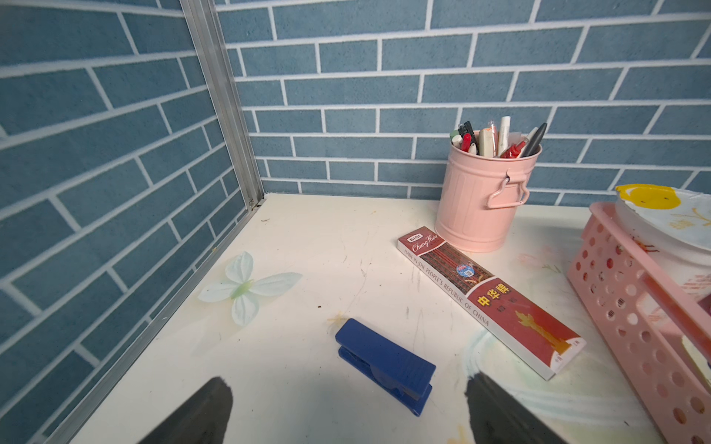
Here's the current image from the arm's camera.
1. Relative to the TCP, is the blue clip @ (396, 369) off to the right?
Yes.
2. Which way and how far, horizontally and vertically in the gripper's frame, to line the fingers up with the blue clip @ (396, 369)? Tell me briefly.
The gripper should go 3.7 cm right and 8.0 cm down.
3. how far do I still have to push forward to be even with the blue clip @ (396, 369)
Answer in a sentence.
Along where the gripper points, the separation between its tips and the blue clip @ (396, 369) is 6.3 cm.
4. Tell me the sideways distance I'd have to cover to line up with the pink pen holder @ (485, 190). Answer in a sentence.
Centering the tool tip on the pink pen holder @ (485, 190) calls for a sideways translation of 15.2 cm right.
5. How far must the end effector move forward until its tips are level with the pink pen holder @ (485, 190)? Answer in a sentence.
The remaining forward travel before the fingers are even with the pink pen holder @ (485, 190) is 20.3 cm.
